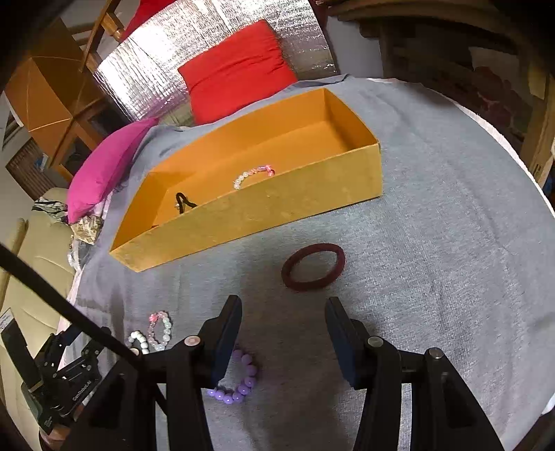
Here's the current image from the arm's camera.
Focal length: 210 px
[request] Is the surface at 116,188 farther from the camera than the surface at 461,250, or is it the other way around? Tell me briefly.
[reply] The surface at 116,188, I'd say.
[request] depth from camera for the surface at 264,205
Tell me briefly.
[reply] Maybe 194mm.
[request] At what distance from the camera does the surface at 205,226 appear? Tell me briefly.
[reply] Somewhere near 210mm.
